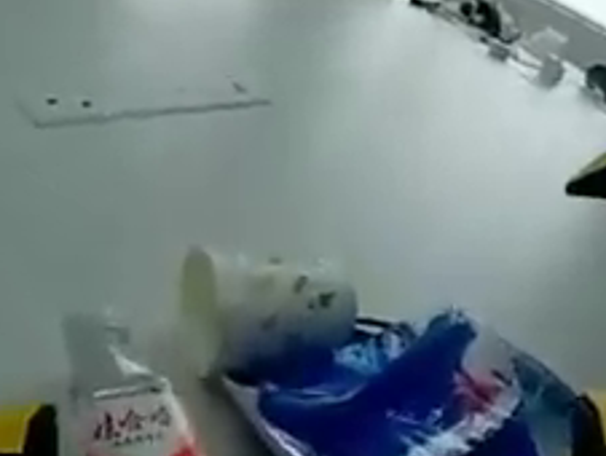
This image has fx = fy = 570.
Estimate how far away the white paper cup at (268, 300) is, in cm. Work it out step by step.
Actual size ≈ 4.8 cm
Endpoints: (268, 261), (268, 358)
Apparent size = 358 - 261 = 97 px
Depth = focal length · actual size / apparent size = 570 · 4.8 / 97 = 28.2 cm
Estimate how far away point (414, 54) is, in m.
1.08
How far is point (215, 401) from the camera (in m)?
0.28
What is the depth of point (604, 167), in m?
0.32
